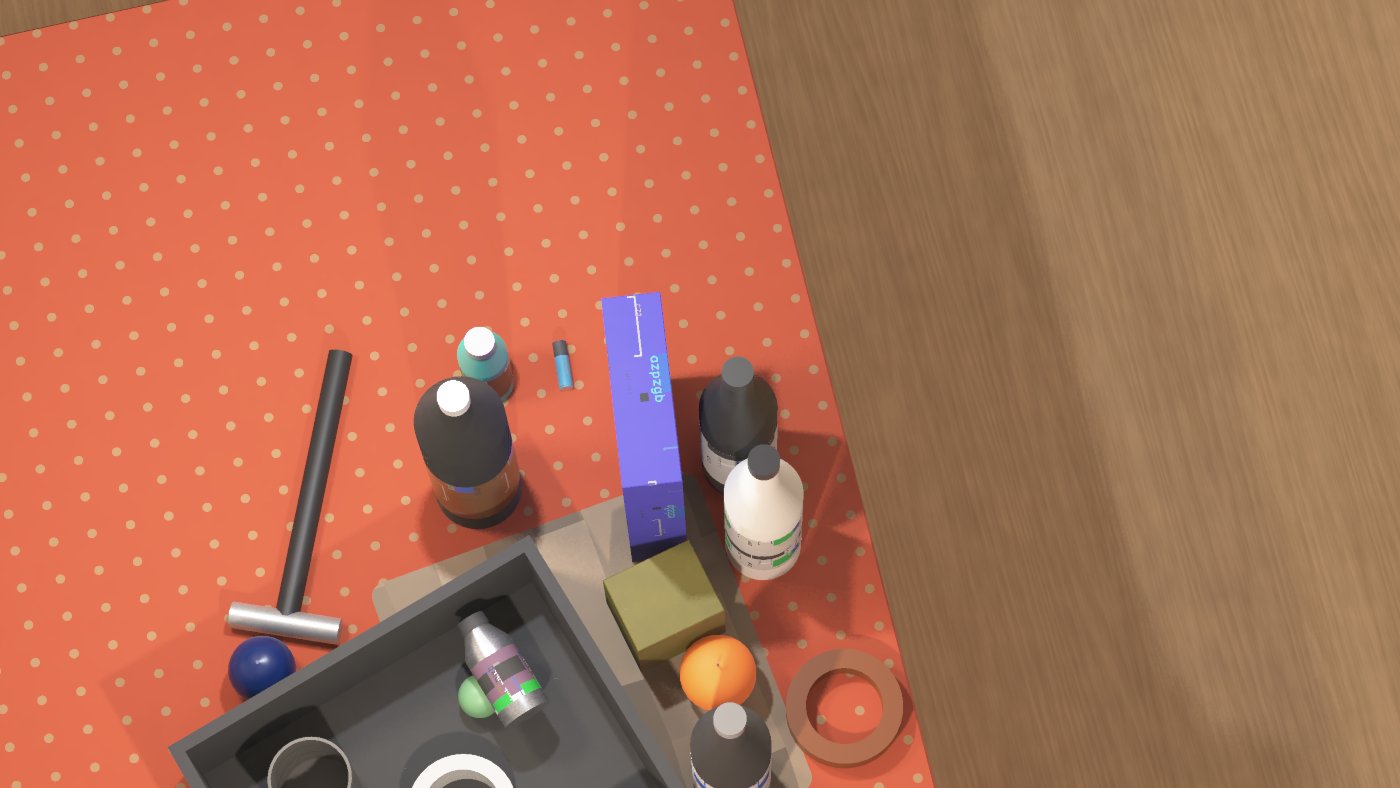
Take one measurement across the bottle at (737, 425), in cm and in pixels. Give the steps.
Actual span: about 7.5 cm
Edges: (699, 425), (777, 425)
Span in the image = 777 - 699 = 78 px
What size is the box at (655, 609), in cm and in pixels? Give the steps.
Actual span: about 9.8 cm
Edges: (619, 627), (710, 583)
Span in the image = sqrt((710 - 619)^2 + (627 - 583)^2) = 101 px
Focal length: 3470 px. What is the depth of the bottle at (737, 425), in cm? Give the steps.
Distance from the camera = focal length * actual span / span in the image = 3470 * 7.5 / 78 = 333.7 cm
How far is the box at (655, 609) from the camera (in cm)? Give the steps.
Distance from the camera = focal length * actual span / span in the image = 3470 * 9.8 / 101 = 336.7 cm
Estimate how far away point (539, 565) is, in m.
3.35
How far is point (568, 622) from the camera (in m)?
3.34
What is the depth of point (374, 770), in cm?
341.5
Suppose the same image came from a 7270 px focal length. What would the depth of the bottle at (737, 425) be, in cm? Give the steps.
Distance from the camera = focal length * actual span / span in the image = 7270 * 7.5 / 78 = 699.0 cm
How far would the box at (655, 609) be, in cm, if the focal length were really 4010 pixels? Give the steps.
Distance from the camera = focal length * actual span / span in the image = 4010 * 9.8 / 101 = 389.1 cm
